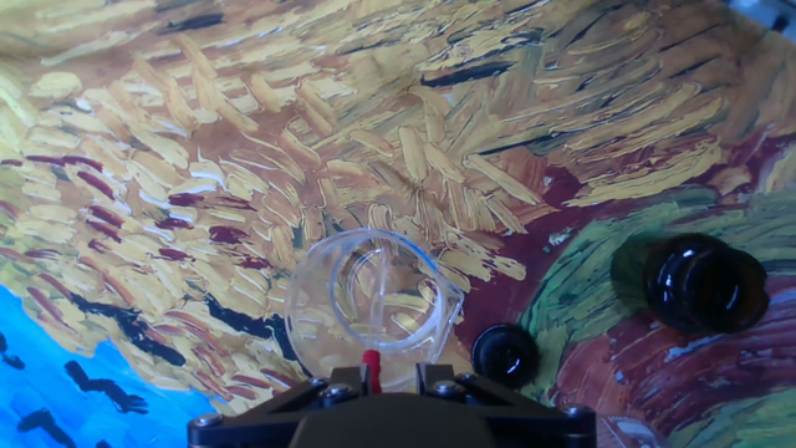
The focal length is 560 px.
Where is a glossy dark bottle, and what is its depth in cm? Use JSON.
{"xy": [703, 279], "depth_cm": 28.0}
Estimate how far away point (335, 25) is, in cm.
39.7
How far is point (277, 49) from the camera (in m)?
0.40
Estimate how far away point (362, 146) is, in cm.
39.4
